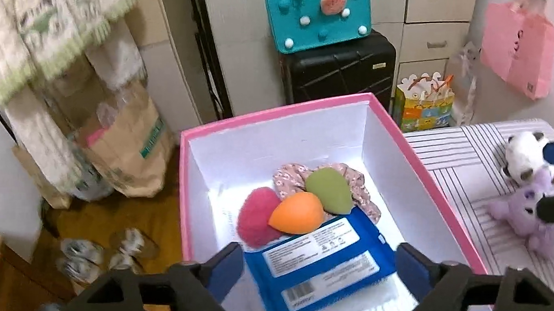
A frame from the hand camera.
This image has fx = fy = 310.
Which way, leftward or rightward in the camera's view, must the blue packet at (304, 273) be slid to knock into the purple plush toy?
A: leftward B: rightward

B

If you average the pixel positions of the blue packet at (304, 273) and the purple plush toy, is the result to the left or right of the purple plush toy?
A: right B: left

B

